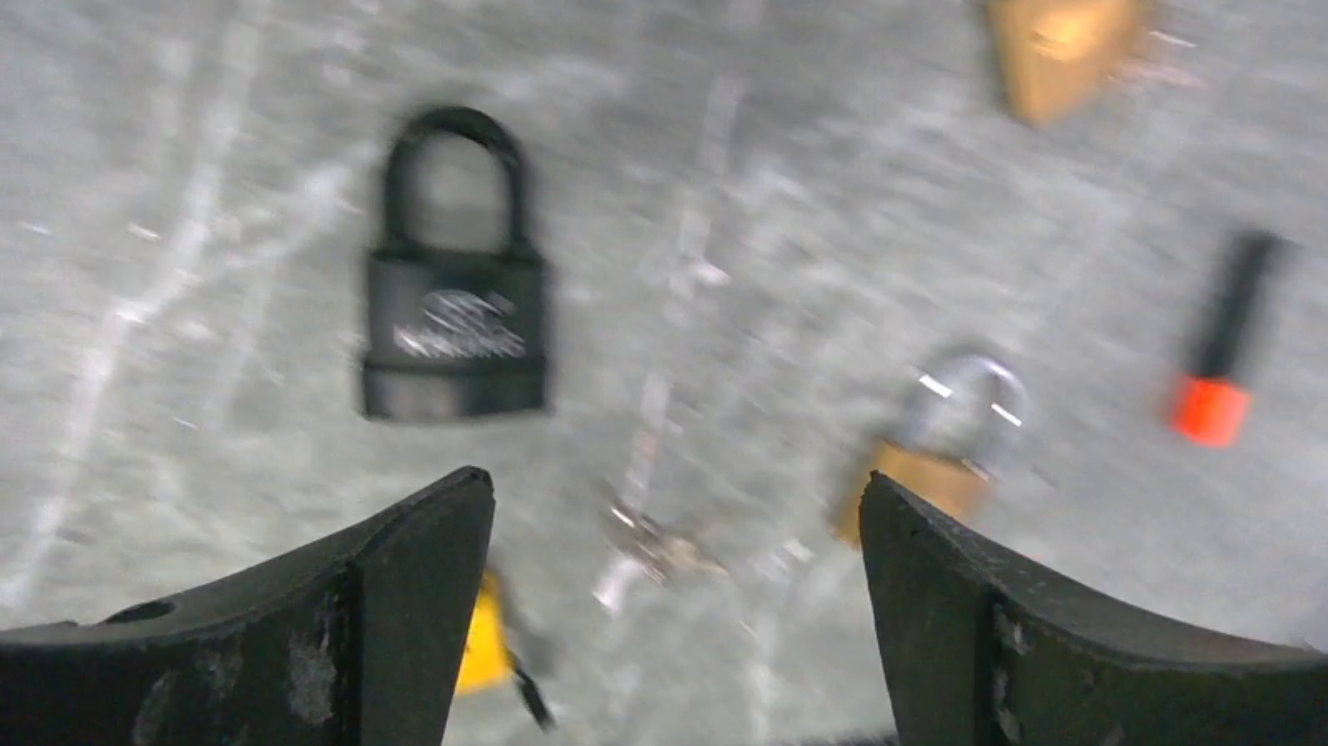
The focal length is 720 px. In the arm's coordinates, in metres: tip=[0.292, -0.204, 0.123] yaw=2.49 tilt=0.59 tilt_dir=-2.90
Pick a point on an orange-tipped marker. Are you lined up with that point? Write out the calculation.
Orange-tipped marker: pixel (1213, 398)
Where the gripper would land: (560, 319)
Gap right in the picture: about 0.322 m
Gap up in the picture: about -0.071 m
Picture right, in the arm's axes = (cos(yaw), sin(yaw)) = (cos(2.49), sin(2.49)) = (-0.795, 0.606)
Picture up, in the arm's axes = (-sin(yaw), cos(yaw)) = (-0.606, -0.795)
Move = gap right * picture right + gap up * picture up = 0.322 * (-0.795, 0.606) + (-0.071) * (-0.606, -0.795) = (-0.213, 0.252) m
New position = tip + move = (0.292, -0.204) + (-0.213, 0.252) = (0.079, 0.048) m
Distance to move = sqrt((-0.213)^2 + 0.252^2) = 0.330 m
Lined up (within 0.02 m)? 0.330 >= 0.02, so no
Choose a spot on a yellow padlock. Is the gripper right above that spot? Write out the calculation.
Yellow padlock: pixel (948, 478)
Where the gripper would land: (560, 319)
Gap right in the picture: about 0.162 m
Gap up in the picture: about -0.087 m
Picture right, in the arm's axes = (cos(yaw), sin(yaw)) = (cos(2.49), sin(2.49)) = (-0.795, 0.606)
Picture up, in the arm's axes = (-sin(yaw), cos(yaw)) = (-0.606, -0.795)
Move = gap right * picture right + gap up * picture up = 0.162 * (-0.795, 0.606) + (-0.087) * (-0.606, -0.795) = (-0.076, 0.167) m
New position = tip + move = (0.292, -0.204) + (-0.076, 0.167) = (0.216, -0.037) m
Distance to move = sqrt((-0.076)^2 + 0.167^2) = 0.183 m
Lined up (within 0.02 m)? 0.183 >= 0.02, so no
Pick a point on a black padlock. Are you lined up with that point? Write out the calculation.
Black padlock: pixel (459, 302)
Where the gripper would land: (560, 319)
Gap right in the picture: about -0.032 m
Gap up in the picture: about 0.017 m
Picture right, in the arm's axes = (cos(yaw), sin(yaw)) = (cos(2.49), sin(2.49)) = (-0.795, 0.606)
Picture up, in the arm's axes = (-sin(yaw), cos(yaw)) = (-0.606, -0.795)
Move = gap right * picture right + gap up * picture up = -0.032 * (-0.795, 0.606) + 0.017 * (-0.606, -0.795) = (0.015, -0.033) m
New position = tip + move = (0.292, -0.204) + (0.015, -0.033) = (0.307, -0.237) m
Distance to move = sqrt(0.015^2 + (-0.033)^2) = 0.036 m
Lined up (within 0.02 m)? 0.036 >= 0.02, so no
